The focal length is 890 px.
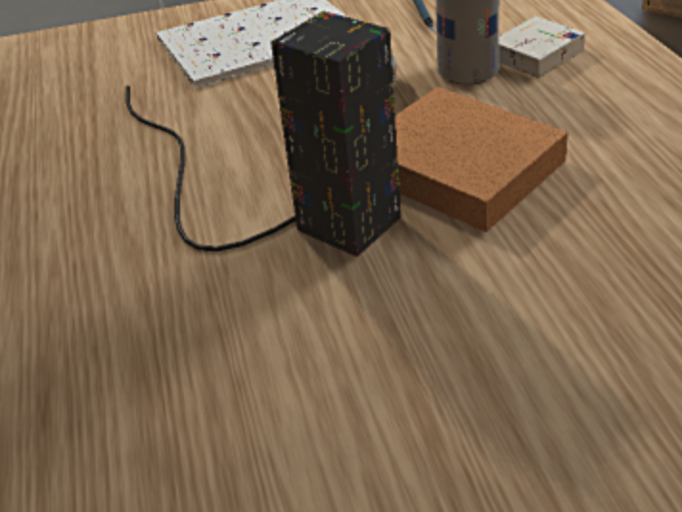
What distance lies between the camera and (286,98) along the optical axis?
72.4cm

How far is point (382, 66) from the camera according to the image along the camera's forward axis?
70.8cm

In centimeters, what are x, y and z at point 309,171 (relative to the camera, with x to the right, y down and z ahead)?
(-2.6, -7.2, 76.0)

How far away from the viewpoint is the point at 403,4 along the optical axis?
1.176 m

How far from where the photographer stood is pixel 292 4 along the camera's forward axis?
1.179m

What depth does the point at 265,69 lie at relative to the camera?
3.491 feet

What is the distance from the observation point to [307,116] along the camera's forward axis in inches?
28.33

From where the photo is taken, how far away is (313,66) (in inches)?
26.82

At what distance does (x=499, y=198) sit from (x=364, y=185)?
126mm

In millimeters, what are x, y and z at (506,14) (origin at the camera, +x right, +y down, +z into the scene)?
(217, -315, 1129)

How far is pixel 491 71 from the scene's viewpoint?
3.243 ft

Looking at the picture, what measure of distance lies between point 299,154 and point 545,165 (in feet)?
0.793

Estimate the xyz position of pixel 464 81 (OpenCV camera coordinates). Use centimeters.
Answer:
(14.0, -19.7, 98.7)

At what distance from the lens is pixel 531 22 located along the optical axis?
1.051 m

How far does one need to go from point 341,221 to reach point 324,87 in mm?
131
